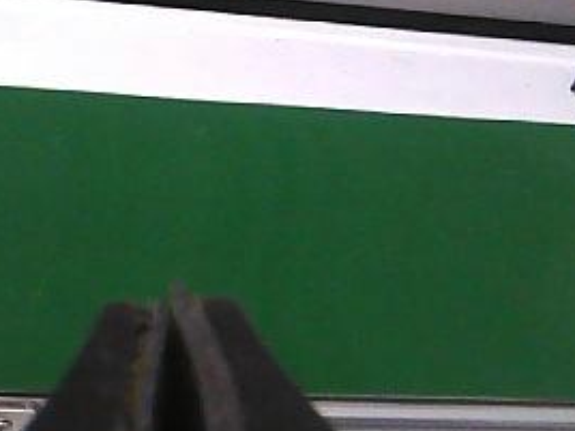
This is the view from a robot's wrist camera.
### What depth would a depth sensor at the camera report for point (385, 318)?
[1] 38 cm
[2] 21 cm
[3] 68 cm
[1] 38 cm

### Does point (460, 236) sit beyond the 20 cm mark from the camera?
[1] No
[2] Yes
[2] Yes

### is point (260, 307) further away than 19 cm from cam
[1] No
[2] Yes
[2] Yes

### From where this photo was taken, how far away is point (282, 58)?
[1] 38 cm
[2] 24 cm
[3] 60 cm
[3] 60 cm

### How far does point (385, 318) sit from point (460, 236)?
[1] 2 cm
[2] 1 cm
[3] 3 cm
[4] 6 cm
[4] 6 cm

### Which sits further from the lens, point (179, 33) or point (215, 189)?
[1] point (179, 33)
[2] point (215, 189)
[1] point (179, 33)

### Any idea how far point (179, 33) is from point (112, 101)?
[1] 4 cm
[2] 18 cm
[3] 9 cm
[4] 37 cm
[2] 18 cm

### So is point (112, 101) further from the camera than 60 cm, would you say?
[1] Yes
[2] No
[2] No

